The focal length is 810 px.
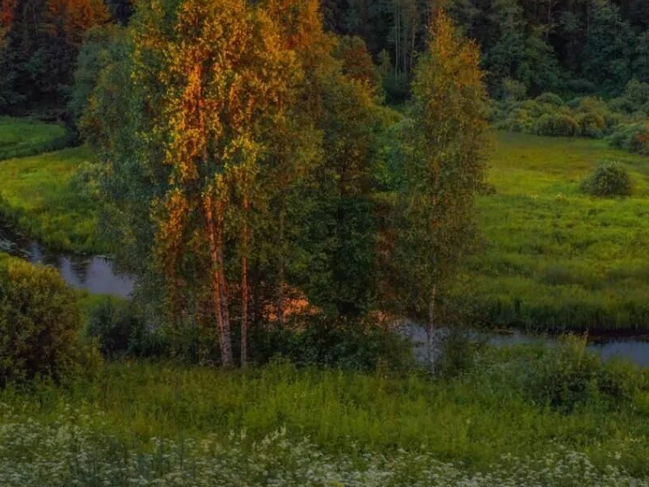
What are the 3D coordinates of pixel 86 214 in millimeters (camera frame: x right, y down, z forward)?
(-14040, -1854, 51508)

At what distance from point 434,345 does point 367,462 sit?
1231 centimetres

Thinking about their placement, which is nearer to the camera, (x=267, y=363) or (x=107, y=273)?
(x=267, y=363)

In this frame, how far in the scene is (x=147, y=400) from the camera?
19.6 metres

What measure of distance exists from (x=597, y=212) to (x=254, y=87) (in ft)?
103

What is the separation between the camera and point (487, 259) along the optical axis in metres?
38.5

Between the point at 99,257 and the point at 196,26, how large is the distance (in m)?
25.3

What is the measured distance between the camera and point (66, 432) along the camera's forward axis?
1391 cm

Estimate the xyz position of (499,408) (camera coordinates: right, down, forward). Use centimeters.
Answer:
(437, 413, 2000)

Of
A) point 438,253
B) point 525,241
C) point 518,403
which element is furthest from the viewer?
point 525,241

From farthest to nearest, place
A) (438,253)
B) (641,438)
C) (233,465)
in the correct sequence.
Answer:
(438,253)
(641,438)
(233,465)

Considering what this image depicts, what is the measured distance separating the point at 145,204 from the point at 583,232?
1093 inches

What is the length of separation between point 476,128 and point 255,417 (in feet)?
34.8

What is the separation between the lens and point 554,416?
1894 cm

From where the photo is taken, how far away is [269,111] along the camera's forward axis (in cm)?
2301

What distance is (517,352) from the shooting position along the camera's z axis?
2845cm

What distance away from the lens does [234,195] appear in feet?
75.3

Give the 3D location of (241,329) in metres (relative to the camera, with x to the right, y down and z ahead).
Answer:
(-2.38, 2.54, 24.85)

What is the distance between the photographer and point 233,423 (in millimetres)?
17627

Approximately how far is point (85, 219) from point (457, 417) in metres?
36.7

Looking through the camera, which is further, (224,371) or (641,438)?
(224,371)

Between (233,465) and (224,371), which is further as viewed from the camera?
(224,371)

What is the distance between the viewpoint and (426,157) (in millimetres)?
23095
